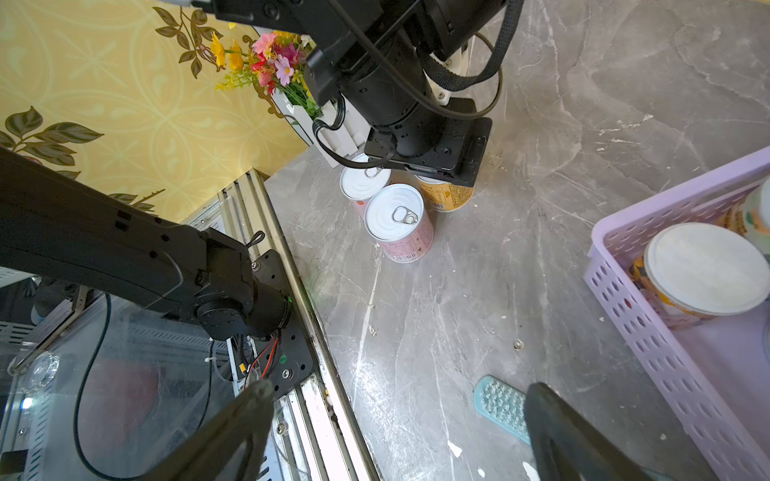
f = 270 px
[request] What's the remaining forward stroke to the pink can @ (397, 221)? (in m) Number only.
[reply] 0.232
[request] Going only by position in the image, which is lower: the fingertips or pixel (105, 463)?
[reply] Pixel (105, 463).
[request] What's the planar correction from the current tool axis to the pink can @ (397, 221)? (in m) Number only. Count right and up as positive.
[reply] [0.004, -0.034]
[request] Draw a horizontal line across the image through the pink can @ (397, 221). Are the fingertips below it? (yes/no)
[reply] Yes.
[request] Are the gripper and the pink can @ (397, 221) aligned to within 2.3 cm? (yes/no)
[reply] No.
